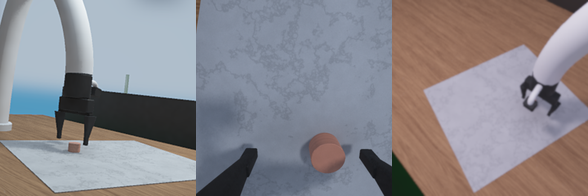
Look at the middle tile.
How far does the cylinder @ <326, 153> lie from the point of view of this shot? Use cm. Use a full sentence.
The cylinder @ <326, 153> is at a depth of 12.3 cm.
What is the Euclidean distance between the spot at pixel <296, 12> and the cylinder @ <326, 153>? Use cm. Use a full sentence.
The Euclidean distance from the spot at pixel <296, 12> to the cylinder @ <326, 153> measures 11.3 cm.
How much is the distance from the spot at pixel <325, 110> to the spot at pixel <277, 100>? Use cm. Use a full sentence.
The Euclidean distance from the spot at pixel <325, 110> to the spot at pixel <277, 100> measures 4.4 cm.
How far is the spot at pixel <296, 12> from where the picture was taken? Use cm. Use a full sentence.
The spot at pixel <296, 12> is at a depth of 11.8 cm.
